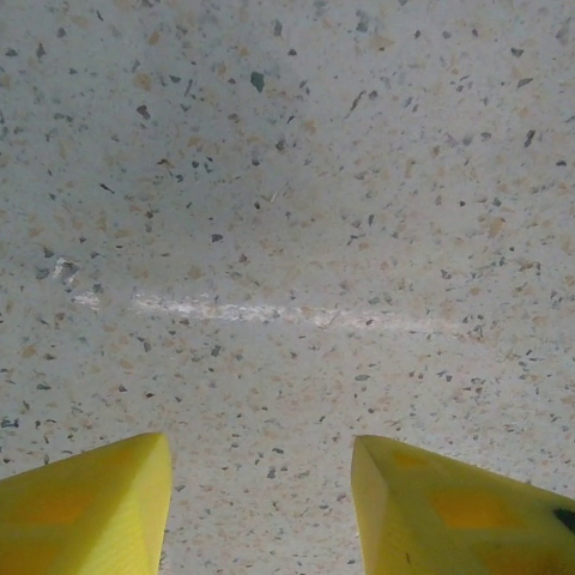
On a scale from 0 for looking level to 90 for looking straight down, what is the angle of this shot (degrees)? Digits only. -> 64
